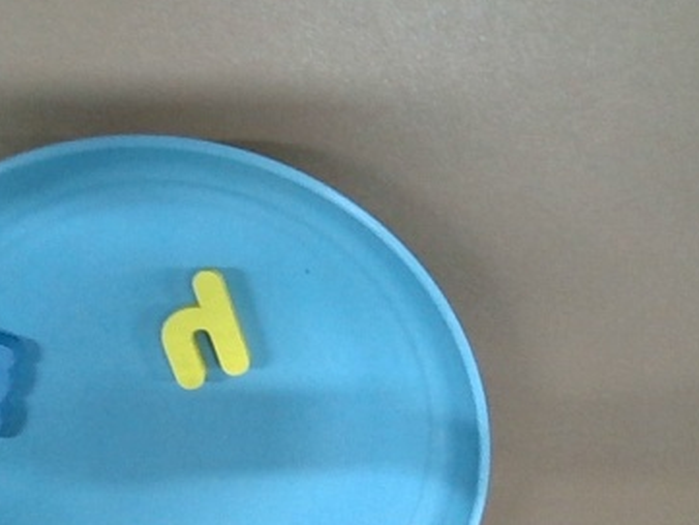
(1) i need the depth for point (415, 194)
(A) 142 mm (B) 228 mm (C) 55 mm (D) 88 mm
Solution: (B) 228 mm
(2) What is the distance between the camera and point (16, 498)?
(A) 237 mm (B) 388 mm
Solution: (A) 237 mm
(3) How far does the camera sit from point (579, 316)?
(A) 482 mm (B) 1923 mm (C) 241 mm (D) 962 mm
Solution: (C) 241 mm
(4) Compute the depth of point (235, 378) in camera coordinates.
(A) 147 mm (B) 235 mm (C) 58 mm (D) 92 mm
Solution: (B) 235 mm
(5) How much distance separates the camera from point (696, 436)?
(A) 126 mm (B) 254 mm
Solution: (B) 254 mm
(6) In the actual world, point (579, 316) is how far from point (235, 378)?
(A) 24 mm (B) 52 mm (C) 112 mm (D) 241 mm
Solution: (C) 112 mm
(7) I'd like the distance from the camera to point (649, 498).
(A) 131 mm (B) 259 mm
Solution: (B) 259 mm
